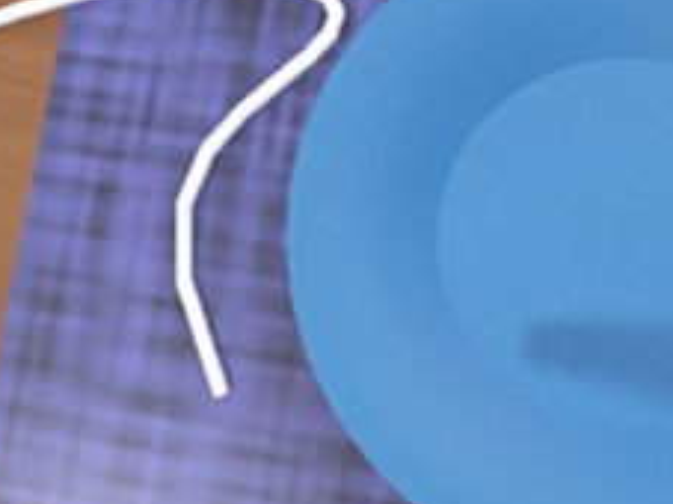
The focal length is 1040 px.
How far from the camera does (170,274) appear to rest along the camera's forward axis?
0.25 metres

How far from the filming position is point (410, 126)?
235 millimetres

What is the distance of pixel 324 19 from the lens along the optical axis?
252 mm

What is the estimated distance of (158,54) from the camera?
10.08 inches

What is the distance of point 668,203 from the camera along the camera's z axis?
233 millimetres

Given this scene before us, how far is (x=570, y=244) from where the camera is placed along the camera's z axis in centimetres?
23.4

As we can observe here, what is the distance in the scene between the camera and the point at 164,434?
0.801ft

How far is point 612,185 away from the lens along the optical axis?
0.23m
